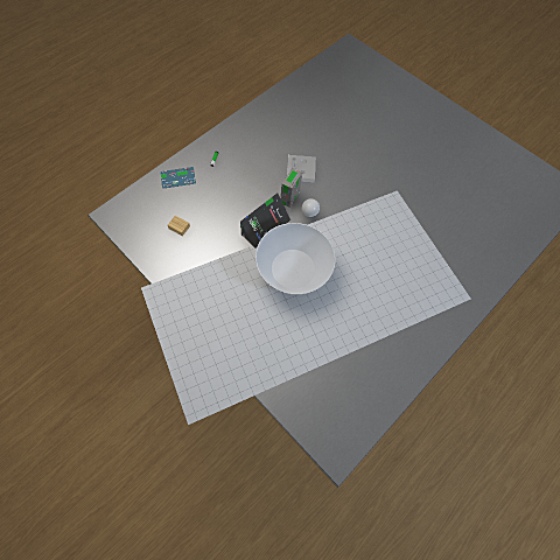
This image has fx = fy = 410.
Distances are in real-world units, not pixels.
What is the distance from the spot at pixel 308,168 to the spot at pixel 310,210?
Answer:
14 cm
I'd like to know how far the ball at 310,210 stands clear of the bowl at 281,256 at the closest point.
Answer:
6 cm
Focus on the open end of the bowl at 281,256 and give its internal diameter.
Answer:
17 cm
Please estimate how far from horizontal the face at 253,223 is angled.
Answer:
50°
